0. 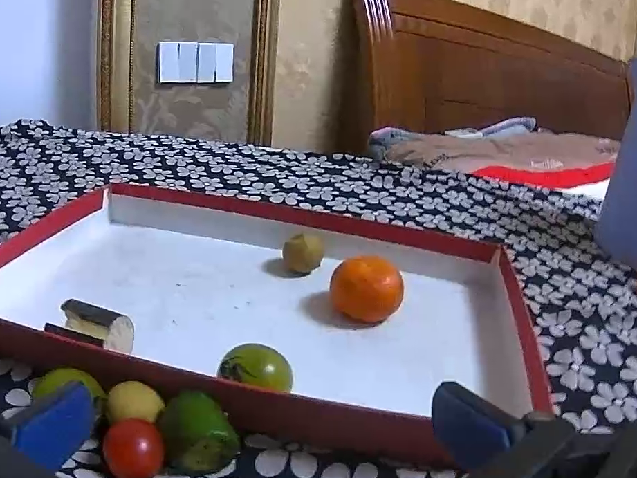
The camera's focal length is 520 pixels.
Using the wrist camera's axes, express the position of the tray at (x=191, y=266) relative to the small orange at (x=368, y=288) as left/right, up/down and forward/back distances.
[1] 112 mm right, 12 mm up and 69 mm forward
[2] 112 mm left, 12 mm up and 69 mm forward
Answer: [2] 112 mm left, 12 mm up and 69 mm forward
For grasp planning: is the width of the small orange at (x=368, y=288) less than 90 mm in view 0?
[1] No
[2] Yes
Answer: [2] Yes
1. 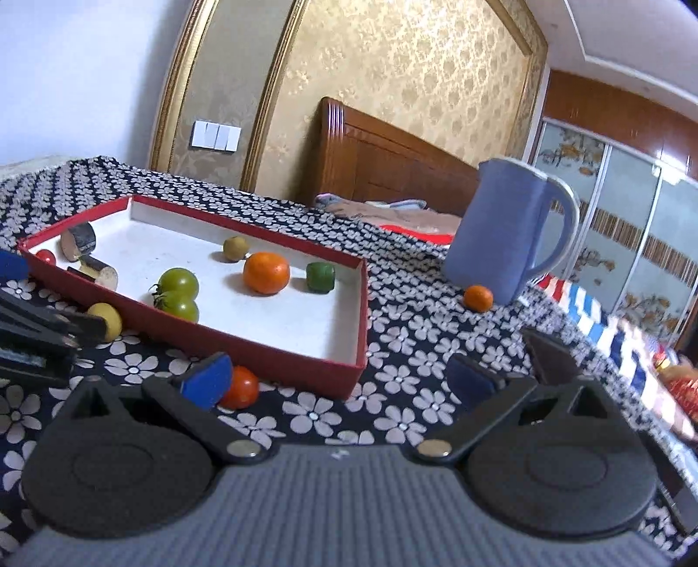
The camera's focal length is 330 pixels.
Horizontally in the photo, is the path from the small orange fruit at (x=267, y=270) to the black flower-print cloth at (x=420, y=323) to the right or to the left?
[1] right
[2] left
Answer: [1] right
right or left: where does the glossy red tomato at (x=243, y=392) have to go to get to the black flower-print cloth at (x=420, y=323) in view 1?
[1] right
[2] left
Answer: [1] right
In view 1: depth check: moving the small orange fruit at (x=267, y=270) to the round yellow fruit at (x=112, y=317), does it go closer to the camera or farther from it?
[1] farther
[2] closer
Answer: [2] closer
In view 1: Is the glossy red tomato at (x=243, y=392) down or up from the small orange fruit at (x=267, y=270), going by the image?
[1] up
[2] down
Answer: [2] down
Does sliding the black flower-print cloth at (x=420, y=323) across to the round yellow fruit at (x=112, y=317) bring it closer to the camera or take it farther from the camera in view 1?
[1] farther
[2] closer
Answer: [2] closer
